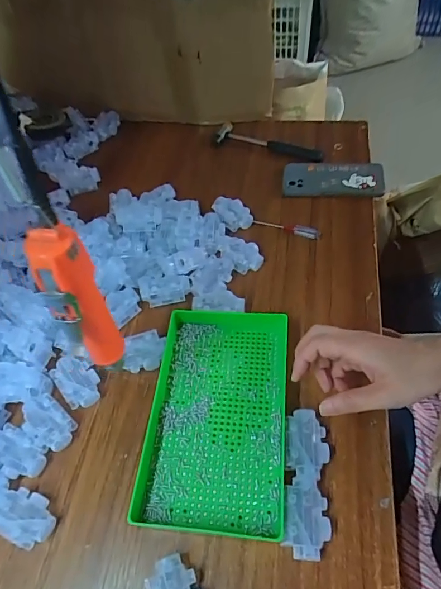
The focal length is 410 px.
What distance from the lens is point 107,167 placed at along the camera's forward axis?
0.798 meters

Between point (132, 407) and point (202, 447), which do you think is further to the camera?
point (132, 407)

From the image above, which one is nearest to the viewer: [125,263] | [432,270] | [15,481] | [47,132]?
[15,481]

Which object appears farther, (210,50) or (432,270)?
(432,270)

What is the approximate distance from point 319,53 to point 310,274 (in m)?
1.596

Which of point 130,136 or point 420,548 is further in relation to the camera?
point 130,136

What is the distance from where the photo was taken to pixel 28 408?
18.59 inches

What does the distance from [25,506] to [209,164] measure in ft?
1.956

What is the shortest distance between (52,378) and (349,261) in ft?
1.391

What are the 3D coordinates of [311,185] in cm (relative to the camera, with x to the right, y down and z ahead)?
(14.7, -17.6, 65.4)

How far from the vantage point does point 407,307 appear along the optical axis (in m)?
1.162

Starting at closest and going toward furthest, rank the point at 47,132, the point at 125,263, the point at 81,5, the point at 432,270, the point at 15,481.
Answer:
1. the point at 15,481
2. the point at 125,263
3. the point at 81,5
4. the point at 47,132
5. the point at 432,270

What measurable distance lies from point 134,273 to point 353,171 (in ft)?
1.263

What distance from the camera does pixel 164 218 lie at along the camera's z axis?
627 millimetres

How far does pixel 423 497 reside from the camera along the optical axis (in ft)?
1.595

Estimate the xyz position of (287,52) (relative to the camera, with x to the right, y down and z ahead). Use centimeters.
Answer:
(29.4, -106.7, 179.3)

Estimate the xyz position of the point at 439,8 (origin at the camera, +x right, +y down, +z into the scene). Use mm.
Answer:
(955, -1250, 1776)

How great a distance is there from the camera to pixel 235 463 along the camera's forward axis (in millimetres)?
431

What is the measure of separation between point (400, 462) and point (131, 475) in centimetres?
32.5

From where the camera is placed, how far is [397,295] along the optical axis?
1.148 metres

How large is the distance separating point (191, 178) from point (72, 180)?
0.707ft

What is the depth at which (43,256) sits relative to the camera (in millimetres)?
272

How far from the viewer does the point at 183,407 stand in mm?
472
